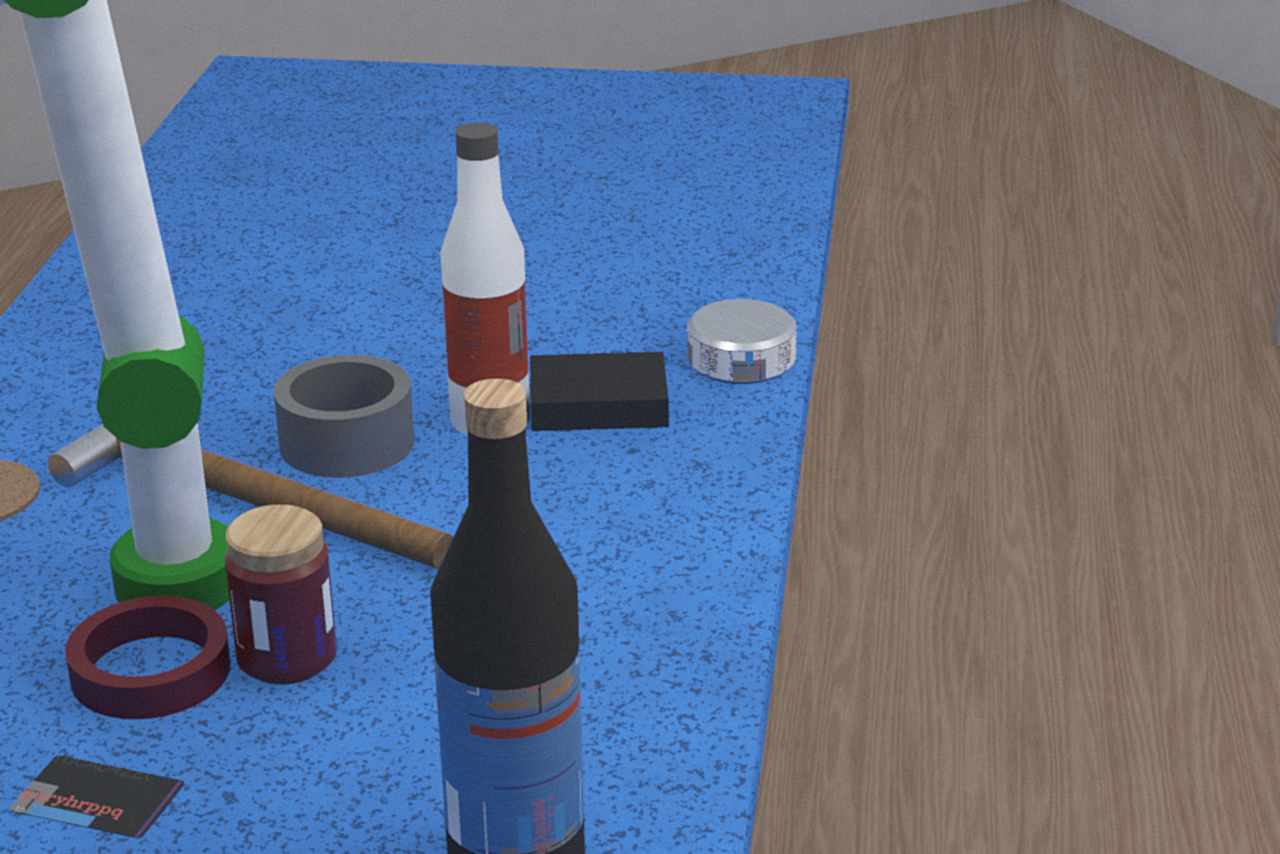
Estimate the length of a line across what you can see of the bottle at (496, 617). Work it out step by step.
Physical size ≈ 7.5 cm
Edges: (432, 619), (578, 615)
Size in pixels = sqrt((578 - 432)^2 + (619 - 615)^2) = 146 px
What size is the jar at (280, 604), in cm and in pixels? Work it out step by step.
Physical size ≈ 11.1 cm
Edges: (271, 505), (288, 683)
Size in pixels = sqrt((288 - 271)^2 + (683 - 505)^2) = 179 px
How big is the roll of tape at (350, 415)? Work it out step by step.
Physical size ≈ 9.7 cm
Edges: (276, 420), (412, 411)
Size in pixels = sqrt((412 - 276)^2 + (420 - 411)^2) = 136 px
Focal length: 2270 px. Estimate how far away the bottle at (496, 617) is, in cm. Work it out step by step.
Depth = focal length * physical size / size in pixels = 2270 * 7.5 / 146 = 116.6 cm
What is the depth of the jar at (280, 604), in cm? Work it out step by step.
Depth = focal length * physical size / size in pixels = 2270 * 11.1 / 179 = 140.8 cm
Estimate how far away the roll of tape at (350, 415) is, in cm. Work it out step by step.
Depth = focal length * physical size / size in pixels = 2270 * 9.7 / 136 = 161.9 cm
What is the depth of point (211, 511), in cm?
159.2
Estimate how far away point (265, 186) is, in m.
2.090
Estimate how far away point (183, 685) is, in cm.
138.1
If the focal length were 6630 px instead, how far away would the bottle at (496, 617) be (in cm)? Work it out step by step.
Depth = focal length * physical size / size in pixels = 6630 * 7.5 / 146 = 340.6 cm
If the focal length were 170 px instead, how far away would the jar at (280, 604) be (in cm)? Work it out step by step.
Depth = focal length * physical size / size in pixels = 170 * 11.1 / 179 = 10.5 cm
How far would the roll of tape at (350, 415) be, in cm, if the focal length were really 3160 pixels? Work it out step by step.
Depth = focal length * physical size / size in pixels = 3160 * 9.7 / 136 = 225.4 cm
